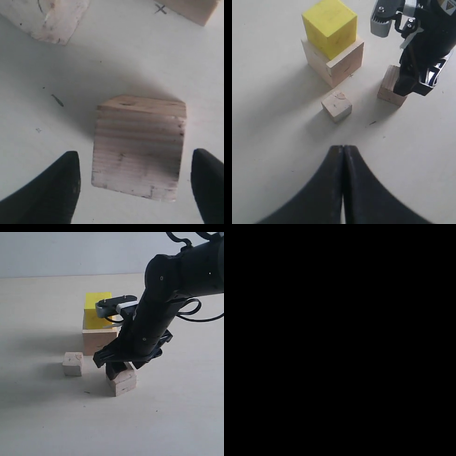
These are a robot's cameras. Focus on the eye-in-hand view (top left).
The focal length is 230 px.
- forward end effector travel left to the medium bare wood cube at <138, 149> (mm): 10
